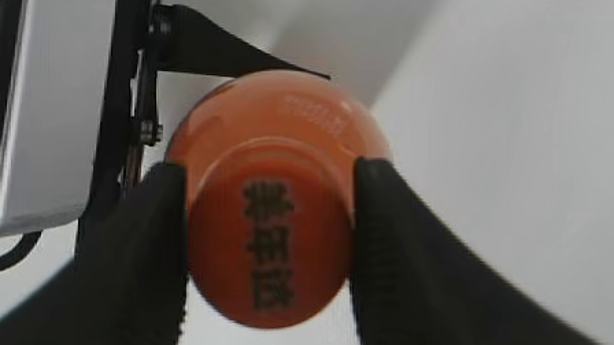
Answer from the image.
How far from the camera would you say the cap at (269, 232) is in centimetres? 11.3 centimeters.
